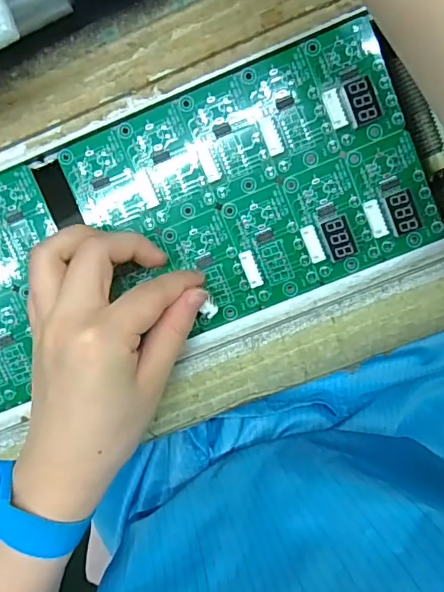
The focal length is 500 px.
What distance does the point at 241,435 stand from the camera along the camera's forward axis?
1.362 feet

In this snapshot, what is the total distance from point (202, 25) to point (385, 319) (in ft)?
0.61

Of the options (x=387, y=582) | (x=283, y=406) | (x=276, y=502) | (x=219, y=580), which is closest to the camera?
(x=387, y=582)

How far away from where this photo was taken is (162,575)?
0.28m

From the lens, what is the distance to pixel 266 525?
0.29 metres

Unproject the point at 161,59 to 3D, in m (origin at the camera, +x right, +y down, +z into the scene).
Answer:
(-0.032, -0.124, 0.263)

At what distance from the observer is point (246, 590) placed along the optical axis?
0.25 m

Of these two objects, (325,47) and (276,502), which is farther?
(276,502)

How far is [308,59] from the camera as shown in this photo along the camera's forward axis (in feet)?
0.88

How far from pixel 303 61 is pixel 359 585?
0.850 feet

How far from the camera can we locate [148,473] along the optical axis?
1.466 ft

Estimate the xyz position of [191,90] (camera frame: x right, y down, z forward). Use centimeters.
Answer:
(-1.7, -11.2, 27.3)

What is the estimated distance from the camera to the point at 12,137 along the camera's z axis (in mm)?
273

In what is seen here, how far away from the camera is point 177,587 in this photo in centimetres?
26.5

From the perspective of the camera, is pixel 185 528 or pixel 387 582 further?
pixel 185 528

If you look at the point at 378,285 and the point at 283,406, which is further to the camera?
the point at 283,406

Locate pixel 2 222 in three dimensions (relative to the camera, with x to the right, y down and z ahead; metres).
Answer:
(-0.127, -0.043, 0.291)

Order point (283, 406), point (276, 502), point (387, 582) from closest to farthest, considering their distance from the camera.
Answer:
point (387, 582) < point (276, 502) < point (283, 406)

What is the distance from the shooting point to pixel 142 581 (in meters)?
0.28

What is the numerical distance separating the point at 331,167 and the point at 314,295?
0.07 meters

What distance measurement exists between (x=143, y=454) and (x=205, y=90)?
319mm

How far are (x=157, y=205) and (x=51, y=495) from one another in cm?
15.9

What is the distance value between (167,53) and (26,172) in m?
0.10
